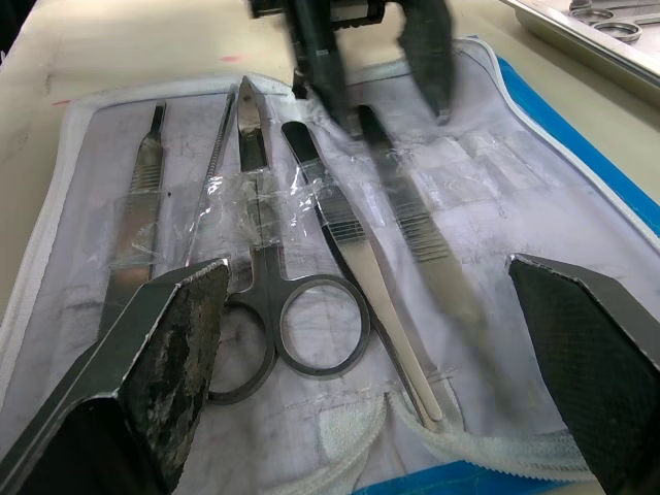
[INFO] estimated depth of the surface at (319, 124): 15.2 centimetres
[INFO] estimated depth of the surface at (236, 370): 9.4 centimetres
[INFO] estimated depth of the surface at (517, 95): 16.1 centimetres
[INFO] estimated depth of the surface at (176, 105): 16.3 centimetres
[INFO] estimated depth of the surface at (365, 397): 8.8 centimetres
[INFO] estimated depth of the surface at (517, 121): 14.6 centimetres
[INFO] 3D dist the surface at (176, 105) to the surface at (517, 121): 13.2 centimetres
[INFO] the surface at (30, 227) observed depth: 12.2 centimetres
